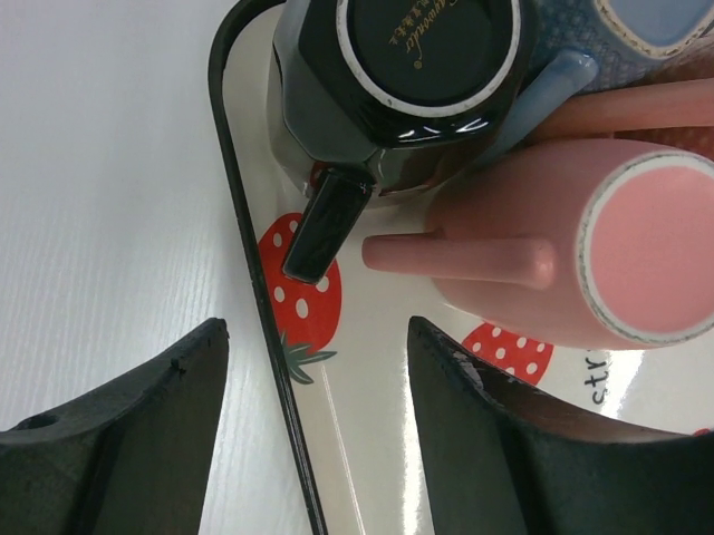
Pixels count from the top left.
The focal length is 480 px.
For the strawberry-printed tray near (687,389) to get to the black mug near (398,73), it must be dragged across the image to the left.
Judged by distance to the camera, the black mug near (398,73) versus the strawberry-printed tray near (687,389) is closer.
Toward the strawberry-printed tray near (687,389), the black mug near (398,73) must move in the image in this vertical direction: down.
